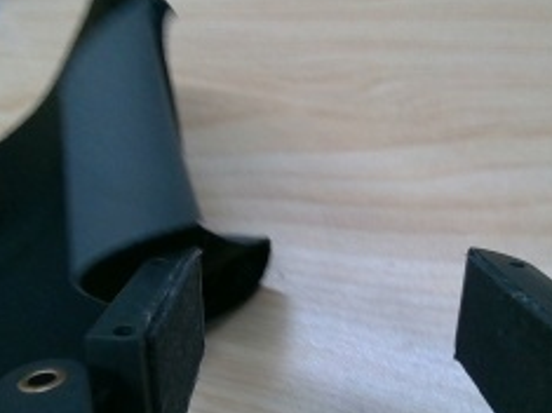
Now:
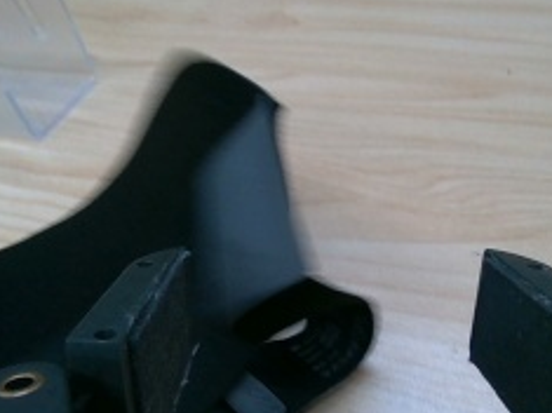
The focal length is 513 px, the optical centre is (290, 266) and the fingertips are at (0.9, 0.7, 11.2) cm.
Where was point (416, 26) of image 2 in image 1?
out of view
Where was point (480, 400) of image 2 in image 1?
[418, 315]
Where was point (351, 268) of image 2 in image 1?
[275, 183]
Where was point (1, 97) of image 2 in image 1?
out of view
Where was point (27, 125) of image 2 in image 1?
out of view
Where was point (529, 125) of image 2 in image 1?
[477, 18]
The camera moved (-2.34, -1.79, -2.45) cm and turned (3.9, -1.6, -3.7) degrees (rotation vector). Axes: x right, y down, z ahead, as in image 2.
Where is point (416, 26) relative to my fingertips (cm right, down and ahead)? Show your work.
Match in image 1: out of view, so can't triangulate
Estimated depth ~ 31.9 cm
Right of the camera ~ 7.9 cm
Down from the camera ~ -15.1 cm
From the fingertips = (right, down, depth) - fingertips = (7.9, -15.1, 31.9) - (0.9, 0.7, 11.2) = (7.0, -15.8, 20.7) cm
Would the fingertips close on that exact spot? no
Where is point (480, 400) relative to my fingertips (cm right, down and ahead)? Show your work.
Match in image 1: (418, 315)
Lens distortion: small
Without the rotation = (418, 315) rotated by (-3.9, 1.6, 3.7) degrees = (430, 360)
Parallax in x = 430 - 480 = -50 px
Pixels from centre = 430 - 290 = 140 px
Depth = (focal length * move right - pixels from centre * move ahead) / parallax = (513 * (-2.34) - 140 * (-2.45)) / (-50) = (-1200.42 - (-343)) / (-50) = -857.42 / (-50) = 17.1 cm
Right of the camera = (x - centre x) * depth / focal length = (480 - 290) * 17.1 / 513 = 6.3 cm
Down from the camera = (y - centre y) * depth / focal length = (400 - 266) * 17.1 / 513 = 4.5 cm
From the fingertips = (right, down, depth) - fingertips = (6.3, 4.5, 17.1) - (0.9, 0.7, 11.2) = (5.4, 3.8, 5.9) cm
Would the fingertips close on that exact spot? no
